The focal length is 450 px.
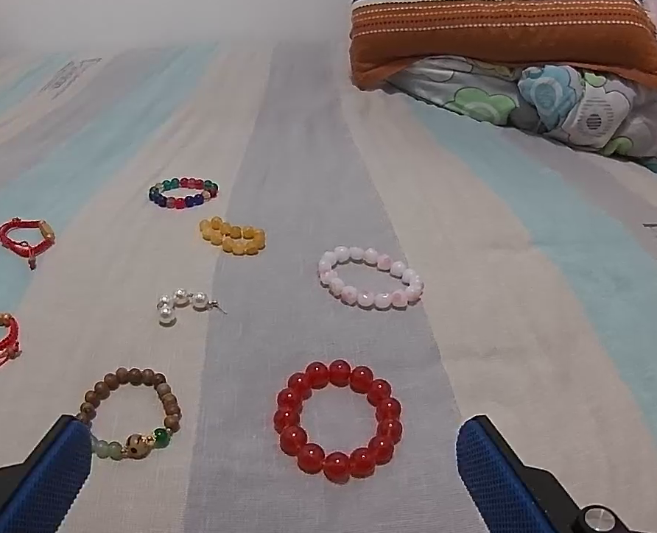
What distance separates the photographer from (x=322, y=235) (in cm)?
38.0

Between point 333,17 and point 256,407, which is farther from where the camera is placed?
point 333,17

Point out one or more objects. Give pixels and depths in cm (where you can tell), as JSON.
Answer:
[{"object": "red bead bracelet", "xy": [339, 421]}, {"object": "bed", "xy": [599, 333], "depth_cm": 30.4}]

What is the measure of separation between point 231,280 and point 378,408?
14.4cm

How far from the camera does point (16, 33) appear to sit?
3.429ft

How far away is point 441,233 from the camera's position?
0.402 metres

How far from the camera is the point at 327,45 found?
113.6 centimetres

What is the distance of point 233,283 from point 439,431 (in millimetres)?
174

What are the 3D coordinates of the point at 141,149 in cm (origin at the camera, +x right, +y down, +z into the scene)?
(-24.4, -16.0, 55.2)

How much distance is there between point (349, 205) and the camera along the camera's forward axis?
1.422 feet

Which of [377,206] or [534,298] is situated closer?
[534,298]

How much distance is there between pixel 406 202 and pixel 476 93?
51.3cm

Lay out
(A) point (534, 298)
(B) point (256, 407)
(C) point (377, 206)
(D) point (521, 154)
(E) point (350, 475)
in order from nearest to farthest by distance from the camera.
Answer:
(E) point (350, 475) → (B) point (256, 407) → (A) point (534, 298) → (C) point (377, 206) → (D) point (521, 154)

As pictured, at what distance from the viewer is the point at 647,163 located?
71.3 centimetres

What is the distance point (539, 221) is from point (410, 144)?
0.243 m

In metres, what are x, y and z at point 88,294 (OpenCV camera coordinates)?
(-0.171, 0.018, 0.292)

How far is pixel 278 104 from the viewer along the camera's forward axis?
30.28 inches

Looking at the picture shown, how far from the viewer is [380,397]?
24.5 centimetres
